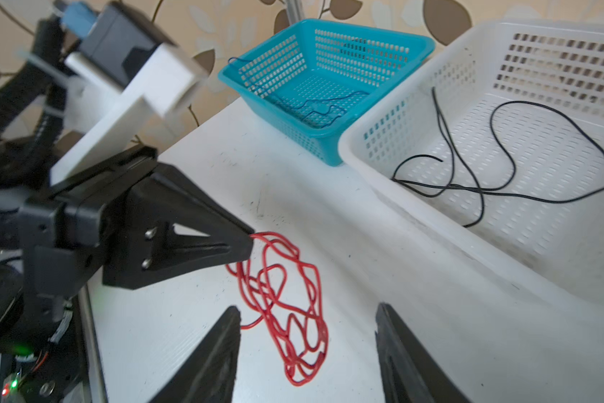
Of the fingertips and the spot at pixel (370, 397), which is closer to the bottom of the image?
the spot at pixel (370, 397)
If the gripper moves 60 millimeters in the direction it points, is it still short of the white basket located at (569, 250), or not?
yes
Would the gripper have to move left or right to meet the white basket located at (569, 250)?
right
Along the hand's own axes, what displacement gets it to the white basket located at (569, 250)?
right: 274 millimeters, down: 86 millimeters, forward: 128 millimeters
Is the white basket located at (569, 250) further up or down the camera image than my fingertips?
up
